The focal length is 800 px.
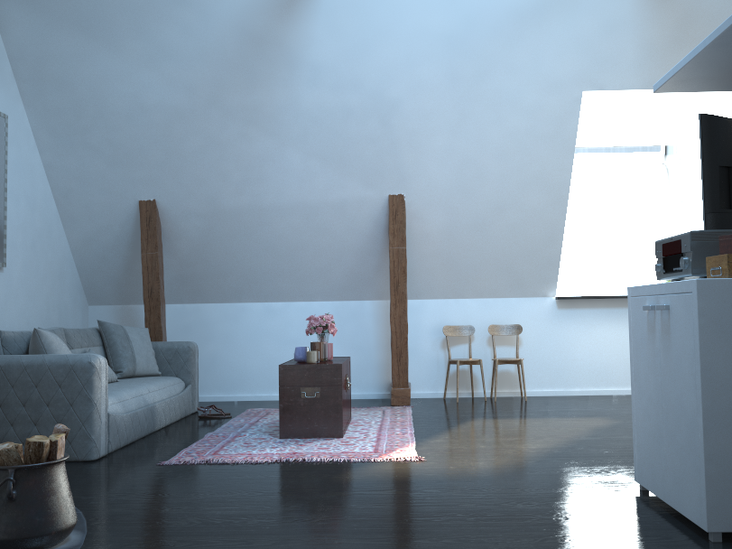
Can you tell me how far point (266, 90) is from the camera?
6482 mm

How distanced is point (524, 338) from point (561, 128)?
7.02 feet

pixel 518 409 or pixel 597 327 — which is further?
pixel 597 327

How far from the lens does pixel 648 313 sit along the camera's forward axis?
3.38 metres

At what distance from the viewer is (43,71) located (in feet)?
21.1

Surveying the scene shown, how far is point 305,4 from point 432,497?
13.1 ft

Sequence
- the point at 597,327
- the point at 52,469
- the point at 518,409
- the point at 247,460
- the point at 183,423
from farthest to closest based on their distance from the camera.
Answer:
the point at 597,327 → the point at 518,409 → the point at 183,423 → the point at 247,460 → the point at 52,469

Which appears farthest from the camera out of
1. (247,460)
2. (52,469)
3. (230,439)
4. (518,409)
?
(518,409)

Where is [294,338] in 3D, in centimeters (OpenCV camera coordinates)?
(-69, 62, 783)

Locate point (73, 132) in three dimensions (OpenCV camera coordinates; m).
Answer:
(-2.45, -1.19, 6.75)

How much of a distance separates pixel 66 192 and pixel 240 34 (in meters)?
2.23

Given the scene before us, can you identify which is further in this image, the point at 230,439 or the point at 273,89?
the point at 273,89

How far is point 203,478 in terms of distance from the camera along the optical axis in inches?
162

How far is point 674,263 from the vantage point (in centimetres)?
340

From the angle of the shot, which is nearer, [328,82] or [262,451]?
[262,451]

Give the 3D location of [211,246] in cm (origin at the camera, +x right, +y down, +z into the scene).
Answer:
(-143, -26, 745)

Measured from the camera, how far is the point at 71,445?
464 cm

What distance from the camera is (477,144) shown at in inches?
265

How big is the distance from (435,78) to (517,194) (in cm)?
134

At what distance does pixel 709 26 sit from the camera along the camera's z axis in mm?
6065

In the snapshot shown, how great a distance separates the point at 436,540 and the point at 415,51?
4311 millimetres

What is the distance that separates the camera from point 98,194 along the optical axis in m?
7.13

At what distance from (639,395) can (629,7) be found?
11.9 feet
